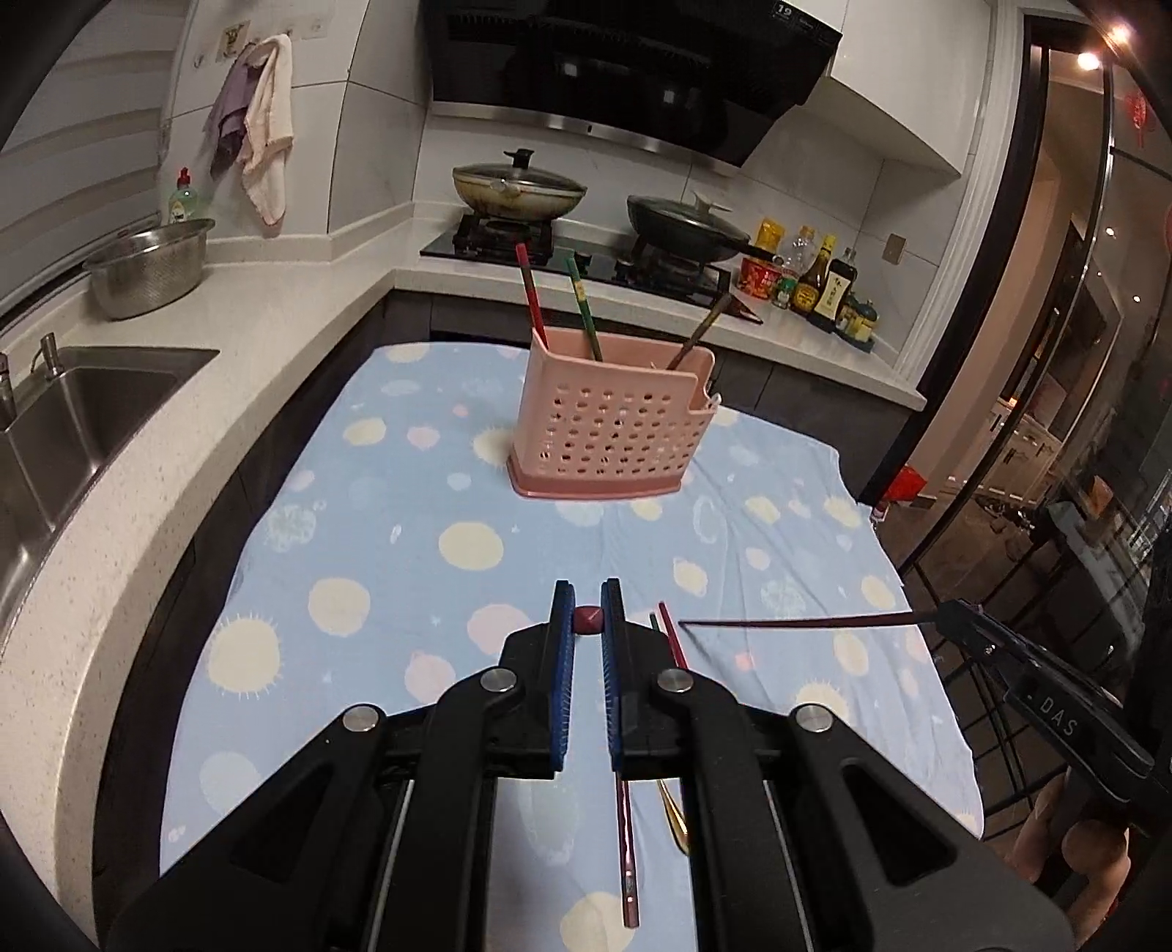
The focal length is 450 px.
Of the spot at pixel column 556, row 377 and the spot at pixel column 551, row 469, the spot at pixel column 556, row 377 is higher.
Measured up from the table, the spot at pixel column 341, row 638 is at 0 mm.
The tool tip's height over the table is 182 mm.
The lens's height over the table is 289 mm.
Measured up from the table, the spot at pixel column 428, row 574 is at 0 mm.
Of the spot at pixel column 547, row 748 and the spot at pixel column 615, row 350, the spot at pixel column 547, row 748 is higher.
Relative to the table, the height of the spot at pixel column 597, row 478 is 22 mm.
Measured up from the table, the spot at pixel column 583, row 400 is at 106 mm.
